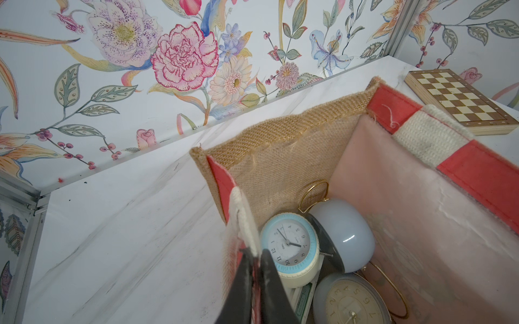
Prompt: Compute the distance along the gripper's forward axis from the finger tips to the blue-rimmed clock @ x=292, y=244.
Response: 0.106 meters

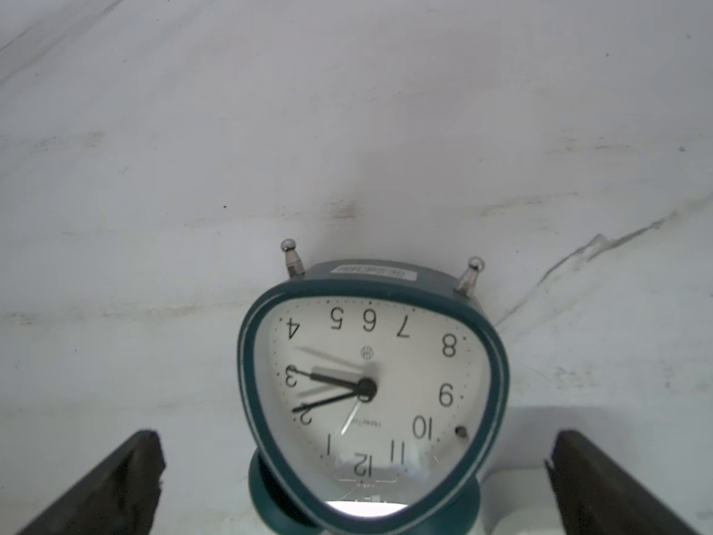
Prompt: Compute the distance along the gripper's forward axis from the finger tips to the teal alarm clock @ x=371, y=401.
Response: 0.032 meters

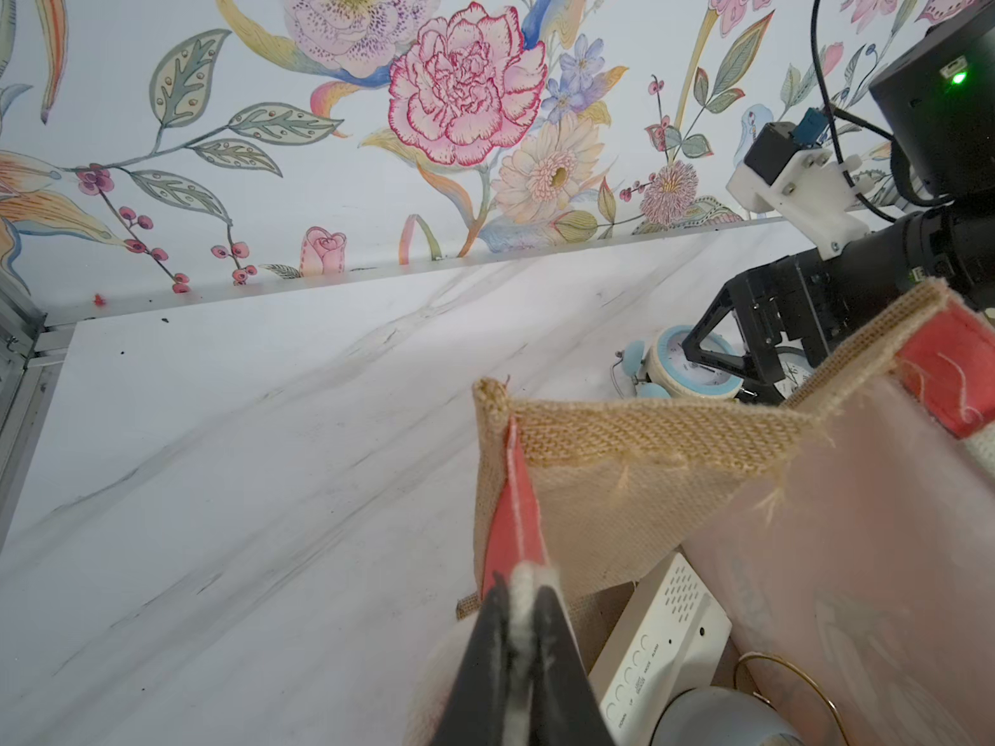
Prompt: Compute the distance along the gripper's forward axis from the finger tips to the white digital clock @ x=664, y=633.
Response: 0.095 meters

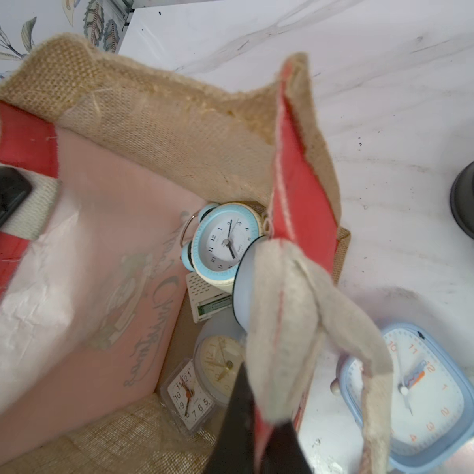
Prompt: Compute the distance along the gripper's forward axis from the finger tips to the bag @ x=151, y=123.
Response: 0.080 meters

